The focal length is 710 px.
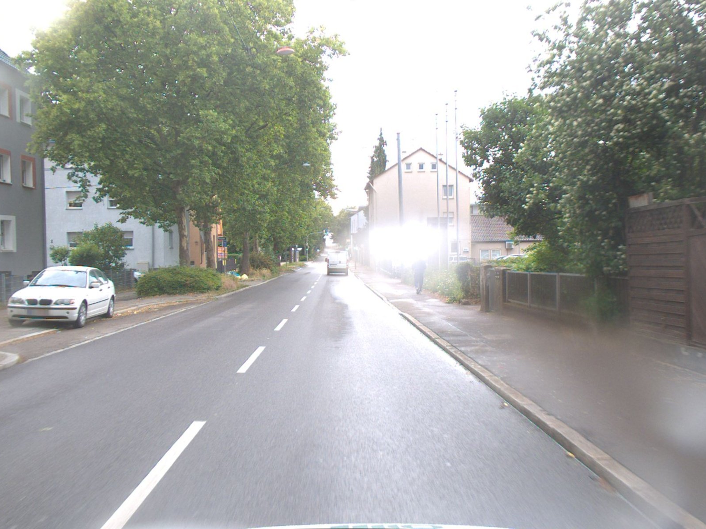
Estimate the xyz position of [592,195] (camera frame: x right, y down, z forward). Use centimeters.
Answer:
(372, -102, 1108)

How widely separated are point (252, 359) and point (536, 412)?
516 cm

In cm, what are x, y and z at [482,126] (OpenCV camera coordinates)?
(280, -284, 1539)

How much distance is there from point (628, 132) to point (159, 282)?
22.0 metres

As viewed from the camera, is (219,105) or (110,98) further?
(219,105)

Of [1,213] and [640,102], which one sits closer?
[640,102]

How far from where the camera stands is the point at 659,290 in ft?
32.7

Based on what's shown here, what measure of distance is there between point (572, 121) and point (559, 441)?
19.7ft

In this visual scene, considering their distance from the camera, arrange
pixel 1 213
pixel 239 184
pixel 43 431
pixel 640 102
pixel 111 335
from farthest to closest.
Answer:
1. pixel 239 184
2. pixel 1 213
3. pixel 111 335
4. pixel 640 102
5. pixel 43 431

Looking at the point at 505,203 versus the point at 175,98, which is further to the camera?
the point at 175,98

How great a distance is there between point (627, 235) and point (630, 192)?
0.67m

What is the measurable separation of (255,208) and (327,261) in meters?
20.3

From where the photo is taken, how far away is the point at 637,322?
35.3ft

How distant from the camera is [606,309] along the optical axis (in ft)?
37.6

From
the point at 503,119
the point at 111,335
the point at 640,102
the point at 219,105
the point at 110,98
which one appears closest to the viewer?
the point at 640,102

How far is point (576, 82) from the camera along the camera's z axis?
1044cm

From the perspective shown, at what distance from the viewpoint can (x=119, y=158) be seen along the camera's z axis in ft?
88.6

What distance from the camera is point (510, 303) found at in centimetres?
1809

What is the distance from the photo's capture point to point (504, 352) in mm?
11243

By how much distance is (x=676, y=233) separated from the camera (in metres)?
9.39

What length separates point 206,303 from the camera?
81.8ft

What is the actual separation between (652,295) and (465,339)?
156 inches

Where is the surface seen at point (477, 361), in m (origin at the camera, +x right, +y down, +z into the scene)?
(1.83, 1.36, 10.45)
